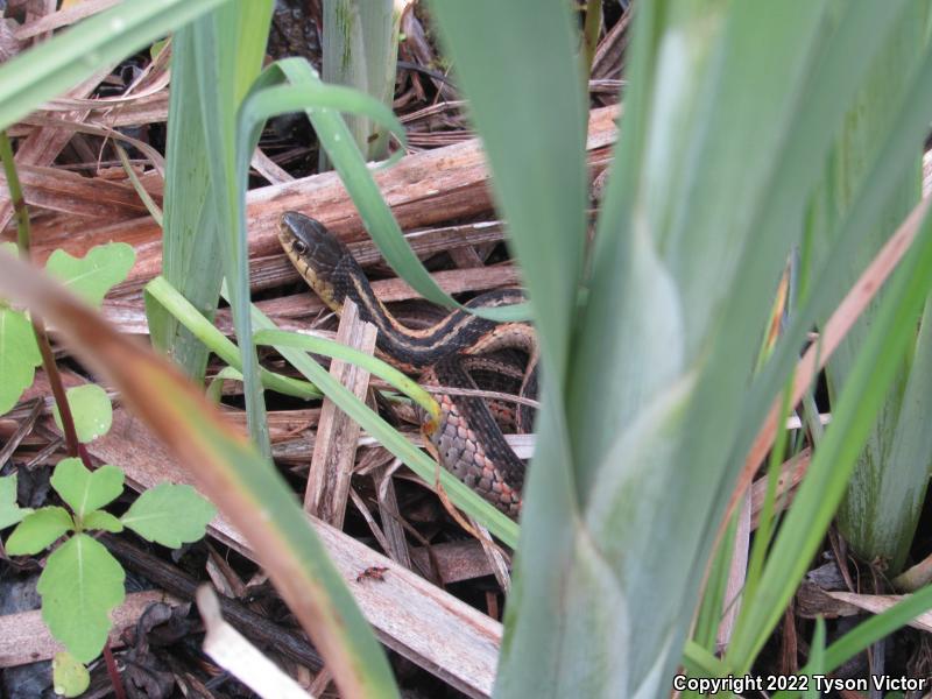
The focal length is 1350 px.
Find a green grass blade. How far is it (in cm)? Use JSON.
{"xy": [338, 396], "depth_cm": 40.4}
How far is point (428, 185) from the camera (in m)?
0.53
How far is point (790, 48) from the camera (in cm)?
24.9
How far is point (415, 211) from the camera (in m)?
0.54
